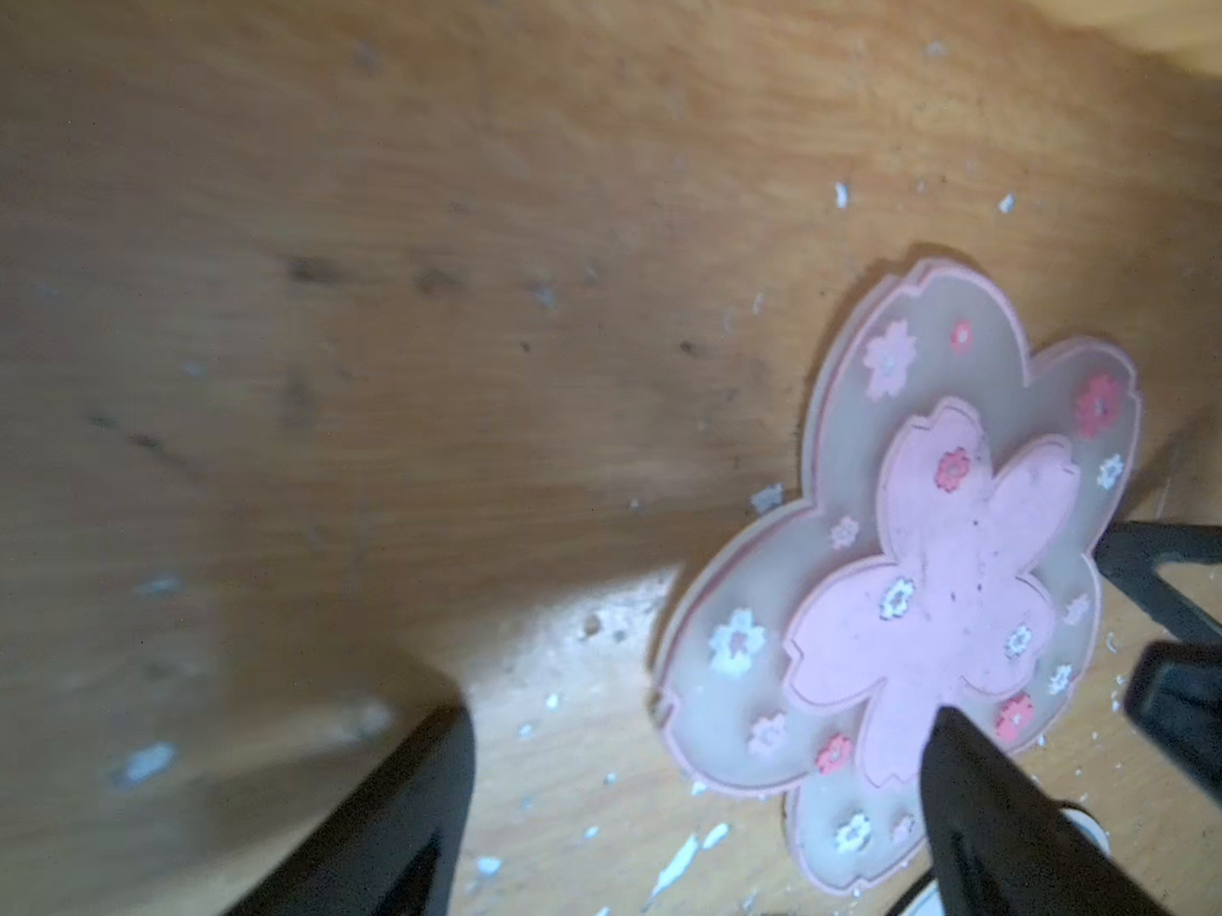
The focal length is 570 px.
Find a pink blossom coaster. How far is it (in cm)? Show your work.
Position in the image: (898, 597)
Edges: (785, 799), (1057, 344)
Apparent size = sqrt((1057 - 785)^2 + (799 - 344)^2) = 530 px
Real size: about 12.5 cm
Depth = focal length * real size / apparent size = 570 * 12.5 / 530 = 13.4 cm
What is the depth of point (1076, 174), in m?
0.131
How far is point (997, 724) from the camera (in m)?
0.170
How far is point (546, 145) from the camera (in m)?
0.081
